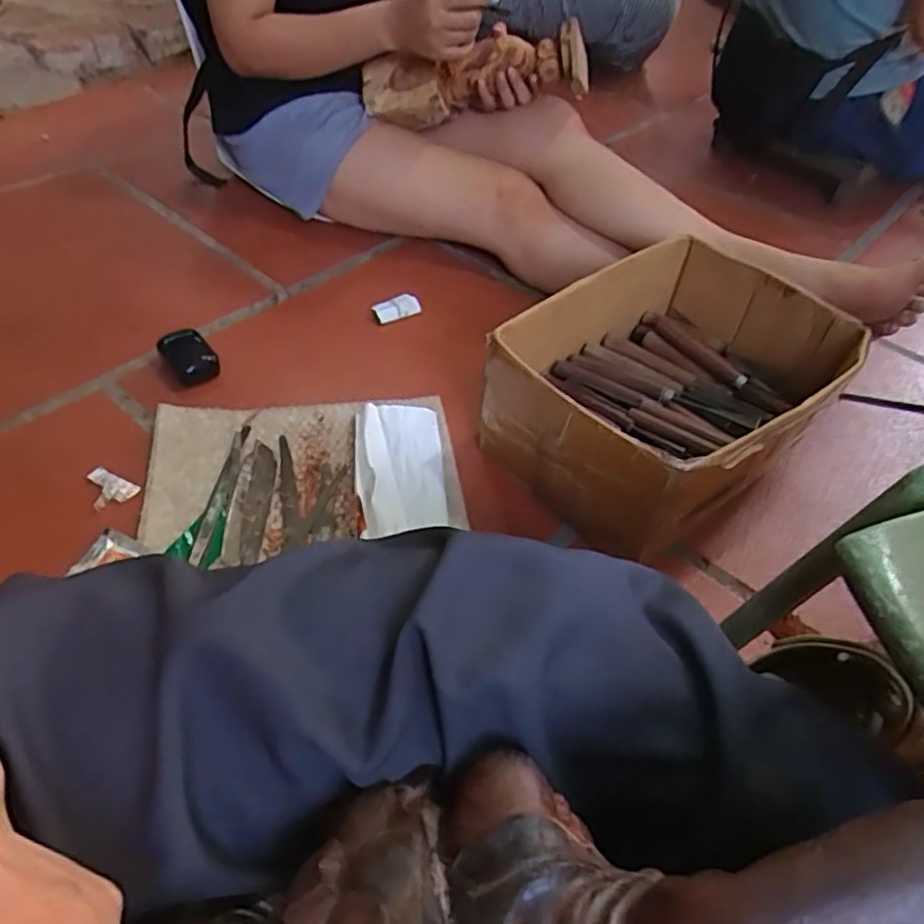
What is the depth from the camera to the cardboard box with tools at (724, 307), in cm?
68.0
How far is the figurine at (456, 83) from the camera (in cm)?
89.9
